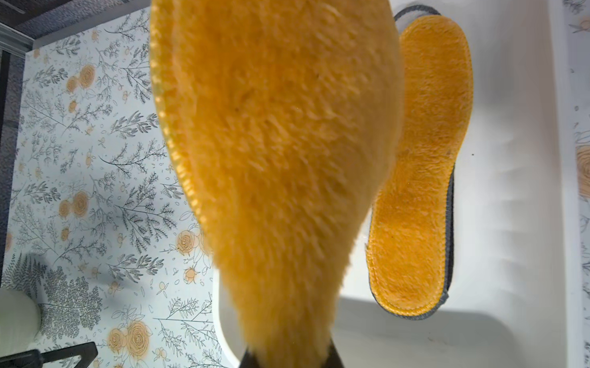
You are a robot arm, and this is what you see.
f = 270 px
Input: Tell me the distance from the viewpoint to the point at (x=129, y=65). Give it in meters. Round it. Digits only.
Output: 0.41
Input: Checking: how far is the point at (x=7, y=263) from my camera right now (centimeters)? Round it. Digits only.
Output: 47
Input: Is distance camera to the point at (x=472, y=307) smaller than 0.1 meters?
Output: No.
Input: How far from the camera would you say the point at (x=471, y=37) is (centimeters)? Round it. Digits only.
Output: 24
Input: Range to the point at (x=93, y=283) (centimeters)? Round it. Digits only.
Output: 39
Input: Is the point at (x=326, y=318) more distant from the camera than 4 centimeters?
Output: Yes.
